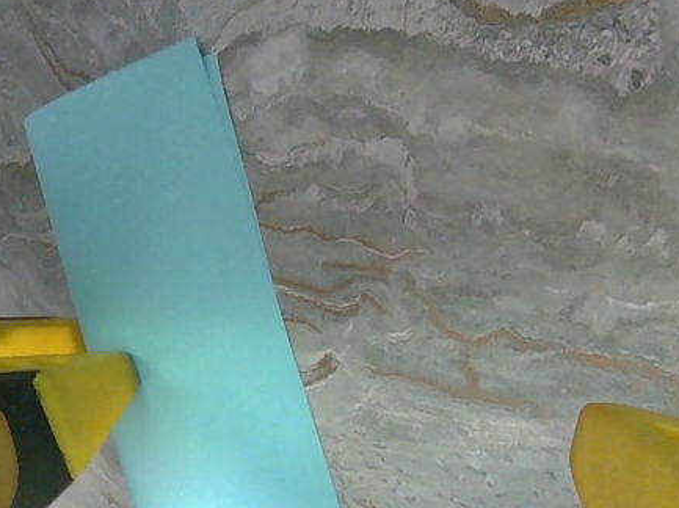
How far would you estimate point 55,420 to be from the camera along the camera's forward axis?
181 millimetres

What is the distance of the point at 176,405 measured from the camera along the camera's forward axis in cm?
23.5

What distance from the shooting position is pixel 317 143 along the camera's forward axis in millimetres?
166

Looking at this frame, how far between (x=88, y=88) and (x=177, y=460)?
15.0 centimetres

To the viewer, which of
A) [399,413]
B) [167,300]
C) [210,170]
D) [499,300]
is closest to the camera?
[499,300]

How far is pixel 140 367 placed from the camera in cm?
24.3

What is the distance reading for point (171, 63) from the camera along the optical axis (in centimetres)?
19.5

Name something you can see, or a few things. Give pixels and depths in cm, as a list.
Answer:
- strip (193, 347): 22.1 cm

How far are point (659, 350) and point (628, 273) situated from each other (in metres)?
0.016

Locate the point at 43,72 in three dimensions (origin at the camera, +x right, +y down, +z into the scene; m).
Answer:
(-0.128, -0.078, 0.249)

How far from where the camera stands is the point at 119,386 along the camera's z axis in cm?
20.9

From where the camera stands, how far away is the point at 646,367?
5.10 inches

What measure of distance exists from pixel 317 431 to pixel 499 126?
0.365 feet

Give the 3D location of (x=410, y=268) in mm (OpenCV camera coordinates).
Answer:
(18, 4, 158)

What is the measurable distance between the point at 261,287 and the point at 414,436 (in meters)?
0.063

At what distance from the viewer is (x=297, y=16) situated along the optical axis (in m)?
0.160

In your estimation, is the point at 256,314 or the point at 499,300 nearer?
the point at 499,300

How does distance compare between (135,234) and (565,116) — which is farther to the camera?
(135,234)
